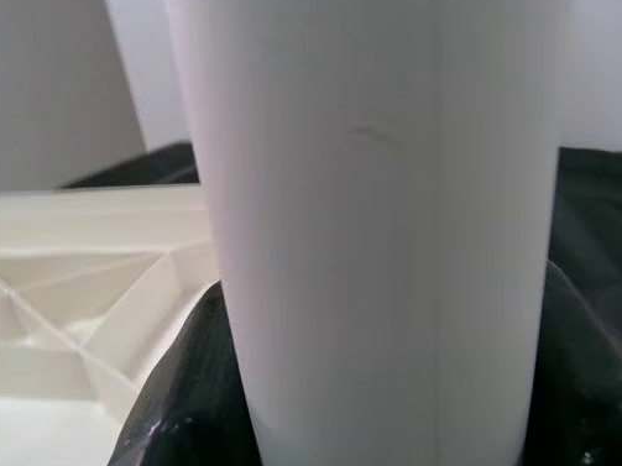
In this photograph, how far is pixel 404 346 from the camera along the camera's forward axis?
5.3cm

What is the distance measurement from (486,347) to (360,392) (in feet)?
0.048

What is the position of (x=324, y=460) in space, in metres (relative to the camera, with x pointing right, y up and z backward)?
(0.002, -0.026, -0.057)

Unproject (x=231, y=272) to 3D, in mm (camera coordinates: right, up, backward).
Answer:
(-9, -5, -58)

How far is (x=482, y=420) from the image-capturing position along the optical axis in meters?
0.055

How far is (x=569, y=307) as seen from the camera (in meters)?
0.064

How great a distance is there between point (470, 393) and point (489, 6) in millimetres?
42

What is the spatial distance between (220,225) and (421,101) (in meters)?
0.026

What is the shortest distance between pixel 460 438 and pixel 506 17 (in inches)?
1.83

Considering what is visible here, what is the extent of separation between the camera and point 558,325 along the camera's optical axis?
61 mm

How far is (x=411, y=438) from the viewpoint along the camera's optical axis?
0.055 m

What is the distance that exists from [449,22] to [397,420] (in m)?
0.043

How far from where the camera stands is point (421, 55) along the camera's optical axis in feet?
0.166

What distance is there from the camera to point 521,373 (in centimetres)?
5.7

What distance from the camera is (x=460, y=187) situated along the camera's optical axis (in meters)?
0.056

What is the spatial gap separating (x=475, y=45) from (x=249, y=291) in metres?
0.037

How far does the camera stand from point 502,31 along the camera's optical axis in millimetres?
53

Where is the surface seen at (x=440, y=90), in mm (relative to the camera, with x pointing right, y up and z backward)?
(14, 15, -52)
